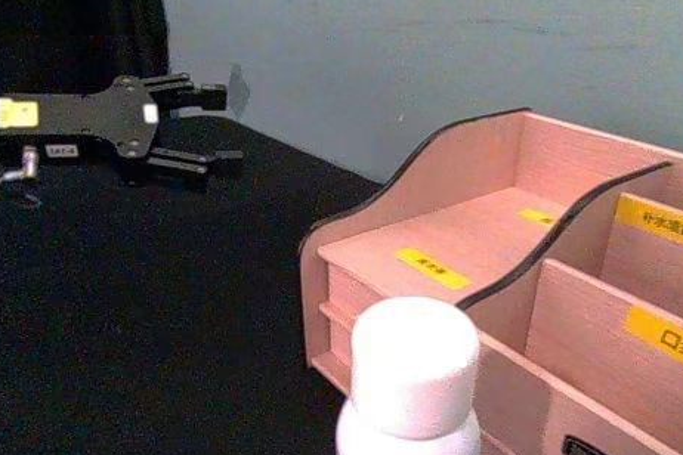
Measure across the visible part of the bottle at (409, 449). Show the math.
True size: about 4.1 cm
Edges: (336, 449), (479, 449)
Size in pixels = 479 - 336 = 143 px
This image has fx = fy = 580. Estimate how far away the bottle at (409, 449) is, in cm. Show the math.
Depth = focal length * true size / size in pixels = 580 * 4.1 / 143 = 16.6 cm
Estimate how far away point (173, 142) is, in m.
0.767
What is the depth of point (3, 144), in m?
0.351
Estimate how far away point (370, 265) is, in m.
0.317
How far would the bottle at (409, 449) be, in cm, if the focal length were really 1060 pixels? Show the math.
Depth = focal length * true size / size in pixels = 1060 * 4.1 / 143 = 30.4 cm
